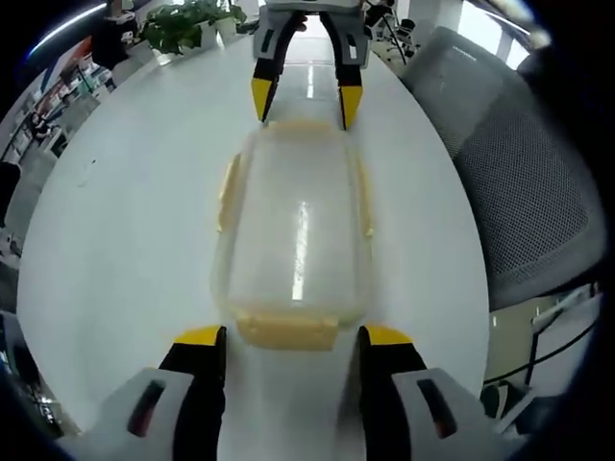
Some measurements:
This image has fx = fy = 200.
What's the distance to the spot at pixel 167,350 from the camera position? No need to be exact.
0.11 metres
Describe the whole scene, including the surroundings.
A clear, lidded container with pale yellow latches sits on a white table, with yellow-tipped gripper fingers at the near edge and a similar gripper at the far side. A grey mesh chair is at the right, and green plants stand near the far end. The background looks like a bright indoor workspace, seen through a wide-angle lens.
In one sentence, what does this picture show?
Two yellow-tipped grippers are positioned at opposite ends of a clear container with a lid on a white table in an indoor workspace.
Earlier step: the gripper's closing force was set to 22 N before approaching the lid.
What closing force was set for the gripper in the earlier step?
The closing force was set to 22 N.
Is the spot at pixel 267,337 farther from the camera than the spot at pixel 161,220, or is it the other way around?
The spot at pixel 161,220
So how far away from us is the end latch at 286,329 in this picture? No need to be exact.
0.12 metres
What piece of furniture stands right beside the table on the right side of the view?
A grey mesh-backed chair
the depth at the container at 293,231? No need to be exact.
0.15 metres
